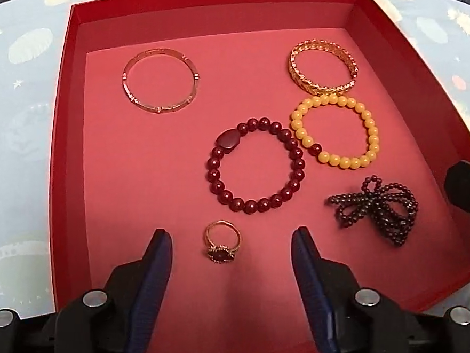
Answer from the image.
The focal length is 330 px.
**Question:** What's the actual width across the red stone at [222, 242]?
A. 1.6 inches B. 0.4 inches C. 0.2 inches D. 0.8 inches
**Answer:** D. 0.8 inches

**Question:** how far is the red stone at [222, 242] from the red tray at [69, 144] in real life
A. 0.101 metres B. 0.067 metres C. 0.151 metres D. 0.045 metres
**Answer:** A. 0.101 metres

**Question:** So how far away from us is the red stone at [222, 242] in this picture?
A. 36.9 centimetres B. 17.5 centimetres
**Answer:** B. 17.5 centimetres

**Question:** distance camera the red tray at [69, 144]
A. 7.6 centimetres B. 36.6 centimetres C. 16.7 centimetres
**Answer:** C. 16.7 centimetres

